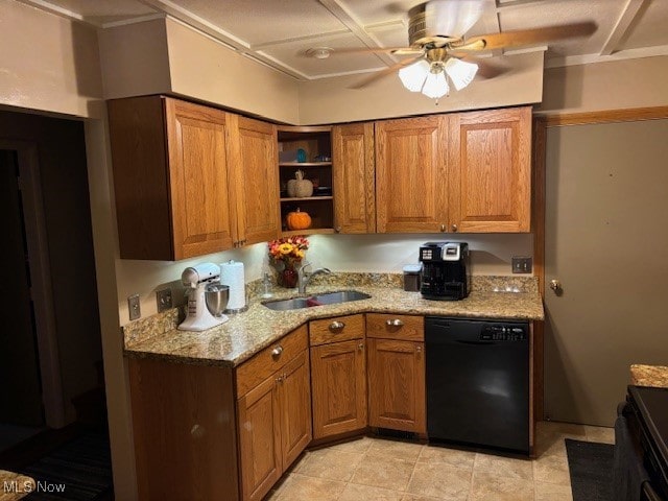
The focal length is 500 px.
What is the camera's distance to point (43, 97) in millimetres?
2055

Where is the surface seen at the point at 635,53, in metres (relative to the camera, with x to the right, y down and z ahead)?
(1.82, -1.19, 3.01)

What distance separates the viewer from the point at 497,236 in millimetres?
3385

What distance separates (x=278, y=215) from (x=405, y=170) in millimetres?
894

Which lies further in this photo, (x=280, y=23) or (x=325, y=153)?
(x=325, y=153)

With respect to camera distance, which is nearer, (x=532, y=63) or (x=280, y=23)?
(x=280, y=23)

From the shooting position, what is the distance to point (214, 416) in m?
2.31

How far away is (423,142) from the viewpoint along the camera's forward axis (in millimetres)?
3217

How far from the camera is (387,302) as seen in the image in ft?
10.6

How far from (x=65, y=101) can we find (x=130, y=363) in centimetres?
123

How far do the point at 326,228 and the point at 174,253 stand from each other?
150cm

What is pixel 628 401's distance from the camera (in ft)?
5.34

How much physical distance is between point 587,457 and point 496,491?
2.30 ft

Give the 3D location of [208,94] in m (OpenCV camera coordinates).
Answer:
(-0.63, -0.79, 2.50)

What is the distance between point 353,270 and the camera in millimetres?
3783

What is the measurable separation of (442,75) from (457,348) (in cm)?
155

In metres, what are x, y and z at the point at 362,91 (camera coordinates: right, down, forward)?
(0.19, -1.05, 3.29)

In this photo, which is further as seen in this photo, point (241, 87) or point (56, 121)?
point (56, 121)

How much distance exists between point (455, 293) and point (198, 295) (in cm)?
159

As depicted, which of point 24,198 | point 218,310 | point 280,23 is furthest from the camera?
point 24,198

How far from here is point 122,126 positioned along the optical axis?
234 centimetres

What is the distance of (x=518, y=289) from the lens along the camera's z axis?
11.0 feet

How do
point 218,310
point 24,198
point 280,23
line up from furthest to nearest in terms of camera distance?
point 24,198, point 218,310, point 280,23
